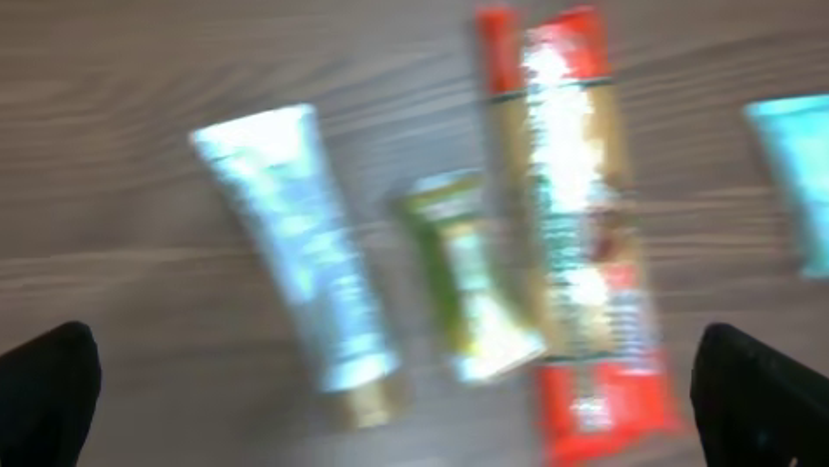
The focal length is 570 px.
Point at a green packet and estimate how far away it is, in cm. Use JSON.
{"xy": [492, 337], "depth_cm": 34.7}
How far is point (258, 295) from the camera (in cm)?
39.1
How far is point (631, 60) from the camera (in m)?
0.428
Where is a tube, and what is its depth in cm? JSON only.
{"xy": [263, 154], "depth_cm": 36.9}
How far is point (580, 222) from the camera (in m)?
0.373
